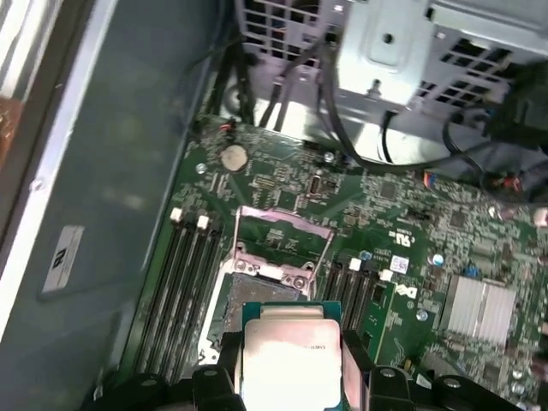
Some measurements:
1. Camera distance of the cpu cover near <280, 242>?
26 cm
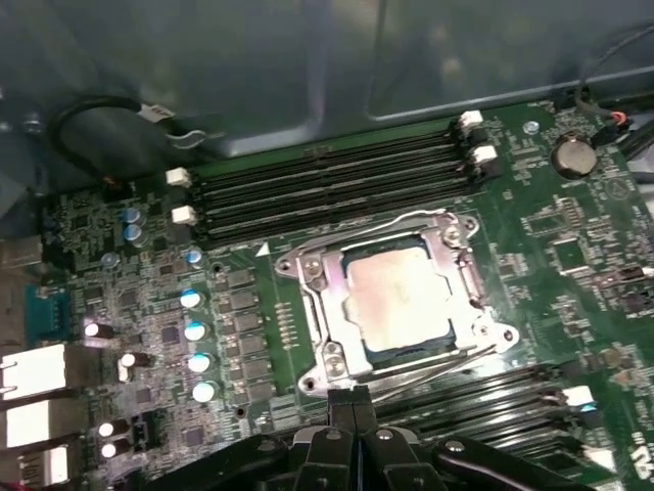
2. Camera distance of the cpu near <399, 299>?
18 cm
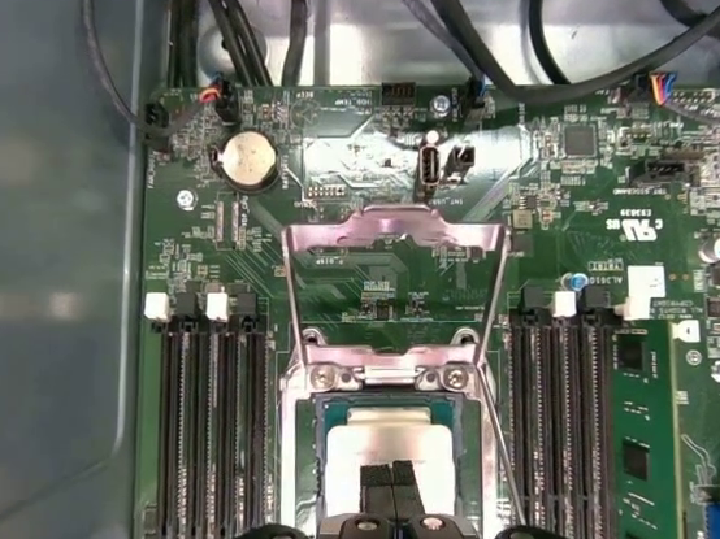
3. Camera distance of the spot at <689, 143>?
19 cm
